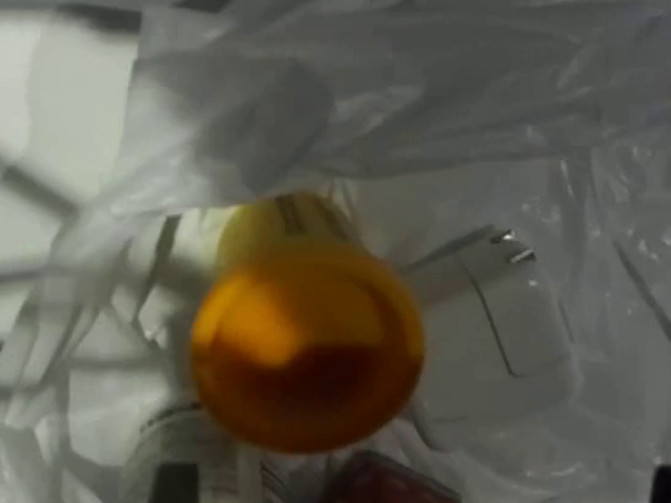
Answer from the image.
(1) open gripper how much for the orange lid?
[A] 8.0in
[B] 3.9in
[C] 1.9in
[D] 0.9in
Solution: C
(2) what is distance of the orange lid to the camera
[A] 7.6in
[B] 4.0in
Solution: A
